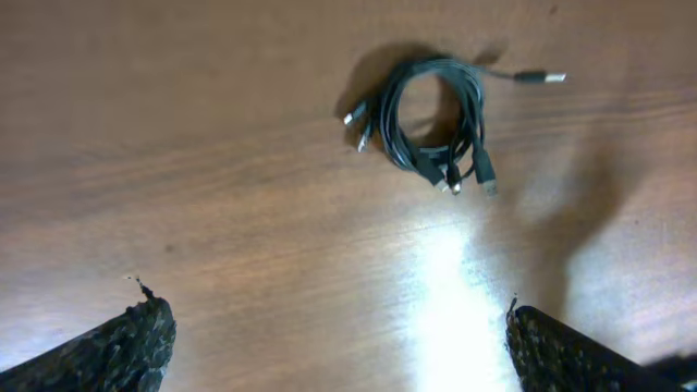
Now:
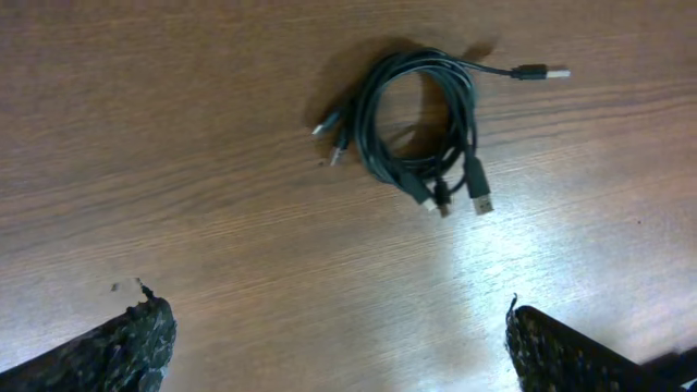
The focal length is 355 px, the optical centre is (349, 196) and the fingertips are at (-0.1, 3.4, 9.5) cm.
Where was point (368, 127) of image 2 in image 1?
[391, 118]
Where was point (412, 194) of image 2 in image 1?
[427, 177]
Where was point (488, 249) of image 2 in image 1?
[494, 238]
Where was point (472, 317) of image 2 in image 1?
[479, 302]
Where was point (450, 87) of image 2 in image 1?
[461, 88]
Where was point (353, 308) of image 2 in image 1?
[371, 285]
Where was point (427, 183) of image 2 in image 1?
[441, 168]
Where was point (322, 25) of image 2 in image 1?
[354, 31]
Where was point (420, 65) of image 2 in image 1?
[436, 69]
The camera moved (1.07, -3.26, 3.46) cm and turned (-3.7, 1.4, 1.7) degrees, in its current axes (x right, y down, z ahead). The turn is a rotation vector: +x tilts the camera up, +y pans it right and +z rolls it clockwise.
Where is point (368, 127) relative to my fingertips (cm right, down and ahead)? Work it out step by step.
Match in image 1: (391, 118)
Lens distortion: small
With the camera's turn undone = (391, 118) rotated by (3.7, -1.4, -1.7) degrees = (380, 93)
Parallax in y = 93 - 127 = -34 px
Pixels from centre = 93 - 196 = -103 px
Depth = (focal length · move down - pixels from centre · move ahead) / parallax = (355 · (-3.26) - (-103) · 3.46) / (-34) = (-1157.3 - (-356.38)) / (-34) = -800.92 / (-34) = 23.6 cm
Right of the camera = (x - centre x) · depth / focal length = (368 - 349) · 23.6 / 355 = 1.3 cm
Down from the camera = (y - centre y) · depth / focal length = (127 - 196) · 23.6 / 355 = -4.6 cm
From the fingertips = (right, down, depth) - fingertips = (1.3, -4.6, 23.6) - (-0.1, 3.4, 9.5) = (1.4, -8.0, 14.1) cm
Is that point where the fingertips would close? no
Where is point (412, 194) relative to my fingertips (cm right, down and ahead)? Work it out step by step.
Match in image 1: (427, 177)
Lens distortion: small
With the camera's turn undone = (427, 177) rotated by (3.7, -1.4, -1.7) degrees = (417, 152)
Parallax in y = 152 - 194 = -42 px
Pixels from centre = 152 - 196 = -44 px
Depth = (focal length · move down - pixels from centre · move ahead) / parallax = (355 · (-3.26) - (-44) · 3.46) / (-42) = (-1157.3 - (-152.24)) / (-42) = -1005.06 / (-42) = 23.9 cm
Right of the camera = (x - centre x) · depth / focal length = (412 - 349) · 23.9 / 355 = 4.2 cm
Down from the camera = (y - centre y) · depth / focal length = (194 - 196) · 23.9 / 355 = -0.1 cm
From the fingertips = (right, down, depth) - fingertips = (4.2, -0.1, 23.9) - (-0.1, 3.4, 9.5) = (4.3, -3.5, 14.4) cm
Is that point where the fingertips would close? no
